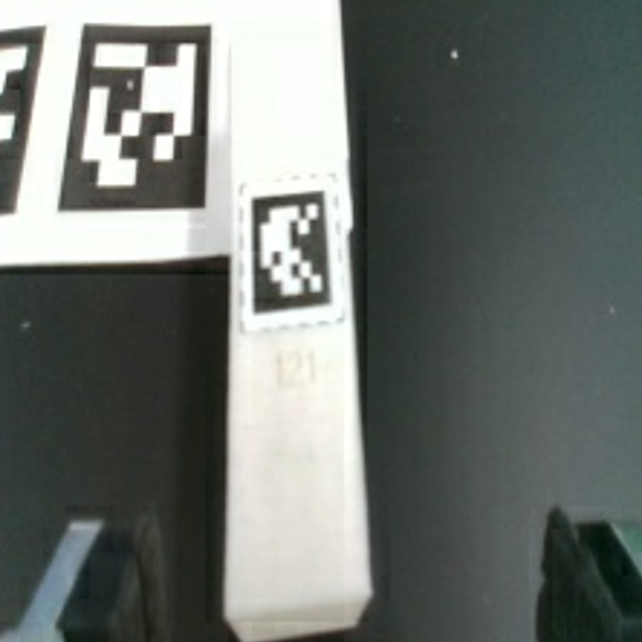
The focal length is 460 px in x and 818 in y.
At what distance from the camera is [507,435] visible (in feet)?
0.46

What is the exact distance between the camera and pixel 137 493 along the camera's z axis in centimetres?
13.1

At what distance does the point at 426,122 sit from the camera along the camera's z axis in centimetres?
17.0

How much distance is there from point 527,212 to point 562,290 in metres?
0.02

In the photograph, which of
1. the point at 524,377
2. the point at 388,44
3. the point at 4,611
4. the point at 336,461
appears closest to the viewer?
the point at 336,461

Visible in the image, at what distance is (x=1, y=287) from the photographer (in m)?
0.15

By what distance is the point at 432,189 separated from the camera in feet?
0.53

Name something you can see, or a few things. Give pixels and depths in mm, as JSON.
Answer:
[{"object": "marker board", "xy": [114, 128], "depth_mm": 165}, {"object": "black table", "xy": [490, 316], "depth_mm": 149}]

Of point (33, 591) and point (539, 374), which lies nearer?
point (33, 591)

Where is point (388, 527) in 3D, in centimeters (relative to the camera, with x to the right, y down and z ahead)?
(1.9, 3.3, 13.1)

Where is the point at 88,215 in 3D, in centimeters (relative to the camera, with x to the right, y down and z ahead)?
(-7.8, -2.0, 15.5)

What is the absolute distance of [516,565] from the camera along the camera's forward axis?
0.13 metres

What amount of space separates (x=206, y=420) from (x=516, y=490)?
92mm

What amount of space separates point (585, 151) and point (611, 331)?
0.04m

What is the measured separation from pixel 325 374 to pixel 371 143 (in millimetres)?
76

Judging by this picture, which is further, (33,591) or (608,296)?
(608,296)

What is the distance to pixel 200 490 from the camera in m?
0.13

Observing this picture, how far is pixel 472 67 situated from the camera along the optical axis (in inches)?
7.02
